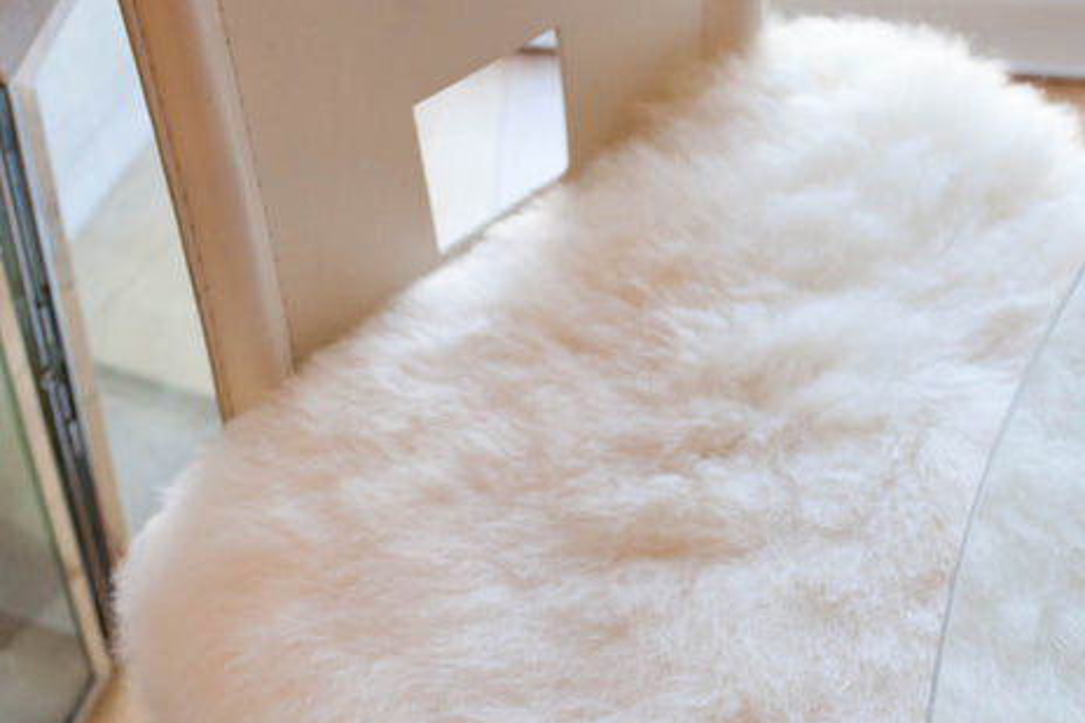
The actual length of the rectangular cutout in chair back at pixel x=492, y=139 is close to 10.0 centimetres.
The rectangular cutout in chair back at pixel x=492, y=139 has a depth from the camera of 110.8 centimetres.
